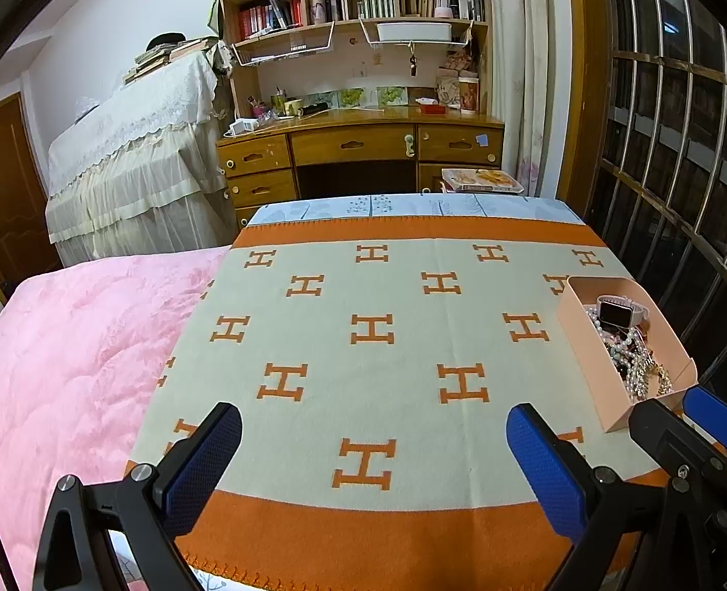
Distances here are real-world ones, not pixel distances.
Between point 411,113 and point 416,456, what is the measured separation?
4.374 feet

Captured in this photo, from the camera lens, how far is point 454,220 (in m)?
0.516

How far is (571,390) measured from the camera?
250 mm

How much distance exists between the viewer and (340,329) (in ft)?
1.127

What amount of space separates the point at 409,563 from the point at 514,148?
1.293m

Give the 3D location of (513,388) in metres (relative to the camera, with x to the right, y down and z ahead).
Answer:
(0.141, 0.086, 0.264)

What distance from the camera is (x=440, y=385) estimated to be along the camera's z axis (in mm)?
277

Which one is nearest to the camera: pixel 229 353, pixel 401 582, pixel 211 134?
pixel 401 582

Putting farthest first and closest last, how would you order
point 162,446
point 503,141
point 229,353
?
point 503,141 > point 229,353 > point 162,446

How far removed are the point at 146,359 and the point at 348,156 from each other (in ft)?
3.309

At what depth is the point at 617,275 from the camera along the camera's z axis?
1.228 ft

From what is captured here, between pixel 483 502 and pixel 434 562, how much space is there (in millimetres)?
61

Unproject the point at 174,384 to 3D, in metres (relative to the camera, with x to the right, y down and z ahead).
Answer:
(-0.215, 0.097, 0.300)

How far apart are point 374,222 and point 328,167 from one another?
0.892 metres

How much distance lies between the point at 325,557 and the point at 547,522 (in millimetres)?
171

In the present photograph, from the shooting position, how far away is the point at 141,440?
245mm

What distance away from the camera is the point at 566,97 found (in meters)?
0.745

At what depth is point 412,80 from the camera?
52.93 inches

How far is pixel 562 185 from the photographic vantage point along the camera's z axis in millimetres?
884

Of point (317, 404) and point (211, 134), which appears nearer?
point (317, 404)

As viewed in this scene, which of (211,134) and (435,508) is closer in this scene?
(435,508)

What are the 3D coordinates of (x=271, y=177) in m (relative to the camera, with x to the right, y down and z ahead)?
(-0.391, -0.507, 1.244)

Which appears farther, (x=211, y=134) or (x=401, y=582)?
(x=211, y=134)
